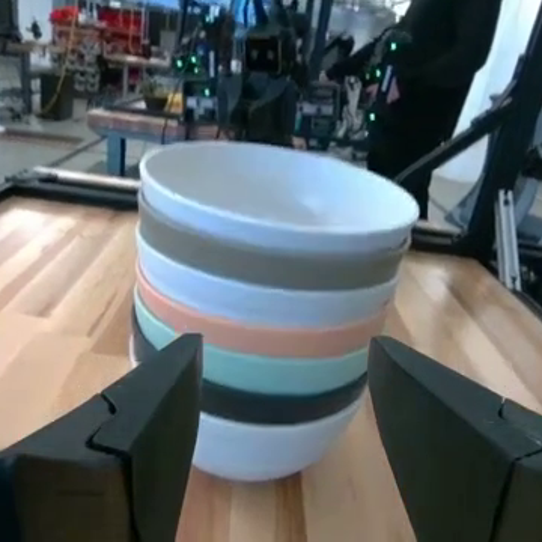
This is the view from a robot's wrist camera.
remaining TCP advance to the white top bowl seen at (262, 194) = 0.223 m
